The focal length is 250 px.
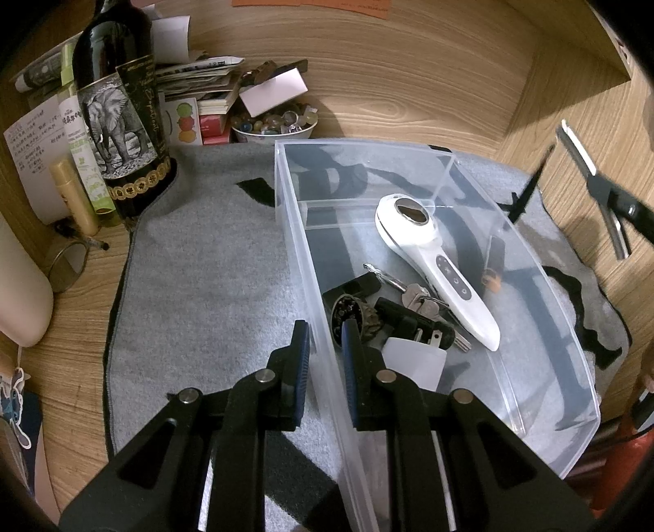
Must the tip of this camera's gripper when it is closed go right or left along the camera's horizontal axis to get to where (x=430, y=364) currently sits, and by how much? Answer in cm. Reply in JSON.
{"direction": "right", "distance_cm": 5.5}

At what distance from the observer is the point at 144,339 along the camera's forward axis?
13.4cm

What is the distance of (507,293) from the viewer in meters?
0.17

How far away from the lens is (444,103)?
1.087 ft

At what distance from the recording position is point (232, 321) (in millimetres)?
155

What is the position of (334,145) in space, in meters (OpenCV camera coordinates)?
(0.005, -0.086, 0.168)

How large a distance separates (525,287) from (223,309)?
0.22m

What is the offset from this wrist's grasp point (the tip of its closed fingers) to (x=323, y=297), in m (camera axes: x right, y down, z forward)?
(-0.002, -0.013, 0.034)

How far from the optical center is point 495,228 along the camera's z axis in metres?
0.16

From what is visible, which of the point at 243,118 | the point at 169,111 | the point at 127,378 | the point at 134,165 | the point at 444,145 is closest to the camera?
the point at 127,378

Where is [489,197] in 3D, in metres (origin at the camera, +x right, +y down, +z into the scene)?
(0.128, -0.053, 0.163)

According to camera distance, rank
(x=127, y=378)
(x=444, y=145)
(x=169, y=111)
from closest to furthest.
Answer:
(x=127, y=378) → (x=169, y=111) → (x=444, y=145)

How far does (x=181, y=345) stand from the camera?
0.14m

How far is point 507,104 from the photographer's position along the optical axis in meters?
0.32

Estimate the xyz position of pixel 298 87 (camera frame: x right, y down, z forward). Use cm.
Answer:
(-3.2, -19.9, 23.0)

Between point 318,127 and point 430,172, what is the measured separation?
213 millimetres

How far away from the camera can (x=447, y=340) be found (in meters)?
0.14

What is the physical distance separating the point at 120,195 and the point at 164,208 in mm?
45

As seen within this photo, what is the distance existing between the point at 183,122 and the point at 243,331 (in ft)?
0.70

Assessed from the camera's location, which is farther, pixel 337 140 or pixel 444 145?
pixel 444 145

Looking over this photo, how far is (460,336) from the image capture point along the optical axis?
0.531 feet

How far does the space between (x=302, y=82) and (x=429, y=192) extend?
185 millimetres

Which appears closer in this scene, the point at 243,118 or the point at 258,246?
the point at 258,246

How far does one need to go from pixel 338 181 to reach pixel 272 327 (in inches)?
4.91

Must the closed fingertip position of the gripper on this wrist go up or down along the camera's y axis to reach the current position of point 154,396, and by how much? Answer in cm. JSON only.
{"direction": "down", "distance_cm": 4.8}

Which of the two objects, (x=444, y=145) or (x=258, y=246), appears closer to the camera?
(x=258, y=246)

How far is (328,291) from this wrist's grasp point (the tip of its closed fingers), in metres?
0.04
